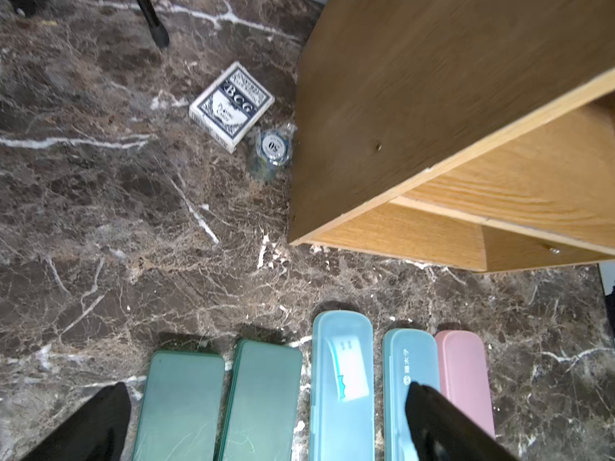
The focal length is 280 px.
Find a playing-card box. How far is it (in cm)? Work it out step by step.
Position in the image: (230, 106)
Opposite edges: (210, 85), (254, 125)
Size in pixels = sqrt((254 - 210)**2 + (125 - 85)**2) = 59 px
Actual size ~ 6.8 cm
Depth = focal length * actual size / size in pixels = 280 * 6.8 / 59 = 32.3 cm
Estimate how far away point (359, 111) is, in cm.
22.8
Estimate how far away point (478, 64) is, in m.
0.132
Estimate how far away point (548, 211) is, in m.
0.237
